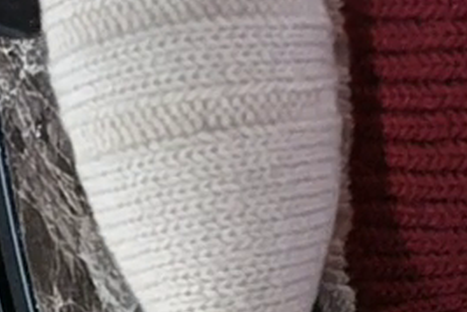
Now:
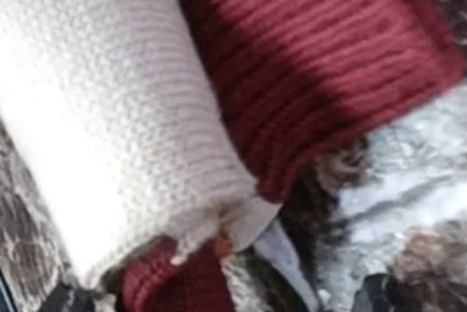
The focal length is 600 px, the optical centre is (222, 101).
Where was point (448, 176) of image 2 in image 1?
out of view
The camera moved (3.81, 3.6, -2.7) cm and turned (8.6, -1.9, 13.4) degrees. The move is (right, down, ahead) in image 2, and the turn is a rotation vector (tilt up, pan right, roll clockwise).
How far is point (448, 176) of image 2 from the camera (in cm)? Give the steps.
Match in image 1: out of view, so can't triangulate
Depth by eye ≈ 8.4 cm
